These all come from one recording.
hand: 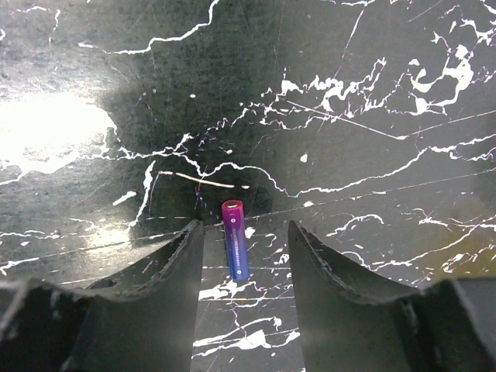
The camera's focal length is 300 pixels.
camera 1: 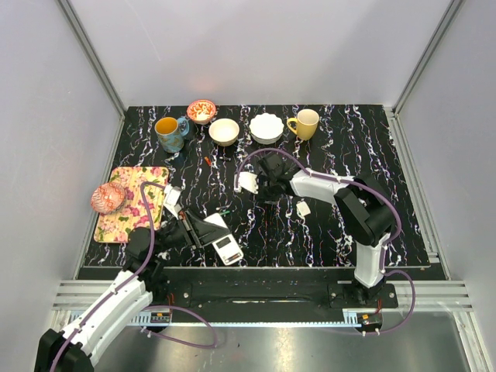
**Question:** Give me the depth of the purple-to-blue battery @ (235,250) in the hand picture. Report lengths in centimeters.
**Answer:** Close to 15.3 cm.

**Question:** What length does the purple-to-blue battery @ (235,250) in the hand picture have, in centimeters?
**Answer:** 4.4 cm end to end.

